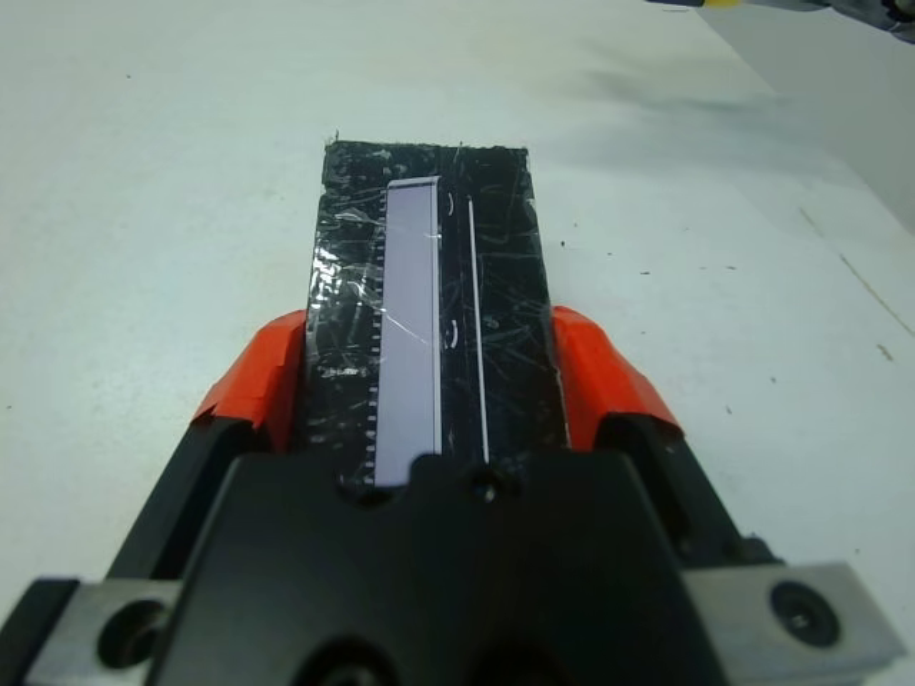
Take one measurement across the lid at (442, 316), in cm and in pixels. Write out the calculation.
True span ~ 6.1 cm
Opposite edges: (310, 311), (550, 321)
Apparent span = sqrt((550 - 310)**2 + (321 - 311)**2) = 240 px
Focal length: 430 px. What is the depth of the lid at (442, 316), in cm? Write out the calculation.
Depth = focal length * true span / apparent span = 430 * 6.1 / 240 = 10.9 cm
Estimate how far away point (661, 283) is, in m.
0.154
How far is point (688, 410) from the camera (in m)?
0.124
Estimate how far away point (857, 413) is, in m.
0.130
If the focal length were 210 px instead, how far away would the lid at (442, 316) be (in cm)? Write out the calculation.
Depth = focal length * true span / apparent span = 210 * 6.1 / 240 = 5.3 cm
